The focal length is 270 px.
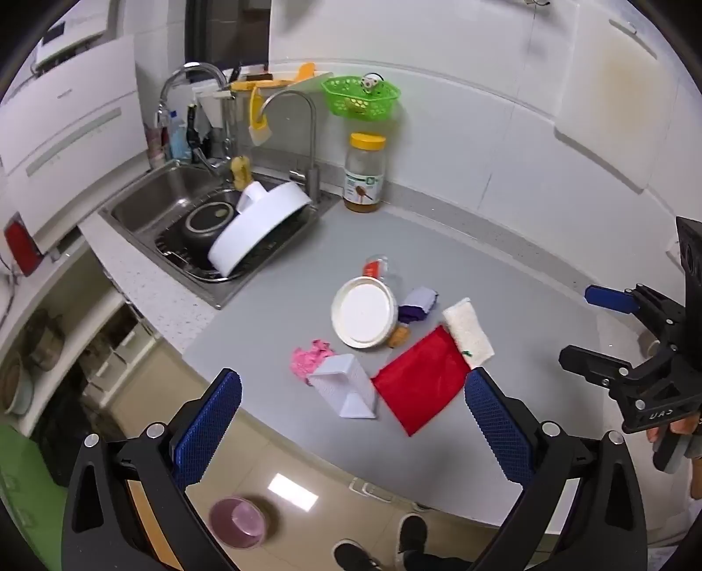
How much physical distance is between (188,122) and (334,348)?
0.885m

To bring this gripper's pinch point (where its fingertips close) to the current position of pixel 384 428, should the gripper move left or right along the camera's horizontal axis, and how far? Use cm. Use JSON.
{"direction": "right", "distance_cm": 3.8}

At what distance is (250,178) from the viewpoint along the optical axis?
58.7cm

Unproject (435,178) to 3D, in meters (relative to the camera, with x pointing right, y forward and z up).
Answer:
(0.182, 0.542, 0.265)

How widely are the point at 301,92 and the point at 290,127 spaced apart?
241mm

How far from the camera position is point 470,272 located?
50.5 cm

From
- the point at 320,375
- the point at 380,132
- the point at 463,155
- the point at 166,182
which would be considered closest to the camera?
the point at 320,375

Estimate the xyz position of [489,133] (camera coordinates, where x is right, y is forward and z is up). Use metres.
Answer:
(0.266, 0.411, 0.322)

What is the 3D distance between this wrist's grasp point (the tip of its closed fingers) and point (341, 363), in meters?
0.159

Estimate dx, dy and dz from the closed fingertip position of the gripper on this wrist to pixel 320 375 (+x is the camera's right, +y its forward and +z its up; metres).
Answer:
(-0.036, 0.152, -0.050)

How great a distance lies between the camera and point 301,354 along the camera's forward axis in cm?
33.5

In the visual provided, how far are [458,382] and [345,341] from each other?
0.539 feet

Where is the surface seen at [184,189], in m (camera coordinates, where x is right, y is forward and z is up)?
(-0.645, 0.824, 0.408)

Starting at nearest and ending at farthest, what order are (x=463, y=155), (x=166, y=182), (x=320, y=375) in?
(x=320, y=375), (x=463, y=155), (x=166, y=182)

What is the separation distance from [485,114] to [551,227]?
0.917 feet

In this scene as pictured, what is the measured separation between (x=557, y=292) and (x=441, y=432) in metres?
0.450

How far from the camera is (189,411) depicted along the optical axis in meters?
0.074

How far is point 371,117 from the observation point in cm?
43.4

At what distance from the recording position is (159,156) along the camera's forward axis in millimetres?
751

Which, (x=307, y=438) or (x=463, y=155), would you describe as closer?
(x=307, y=438)

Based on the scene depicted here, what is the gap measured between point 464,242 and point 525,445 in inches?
22.41

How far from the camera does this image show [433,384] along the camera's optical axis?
0.321 m

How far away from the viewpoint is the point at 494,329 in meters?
0.422

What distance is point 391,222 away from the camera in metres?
0.586

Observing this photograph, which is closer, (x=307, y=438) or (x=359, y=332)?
(x=307, y=438)

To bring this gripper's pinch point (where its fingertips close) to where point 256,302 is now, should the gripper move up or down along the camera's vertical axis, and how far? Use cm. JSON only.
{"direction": "up", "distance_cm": 2.6}
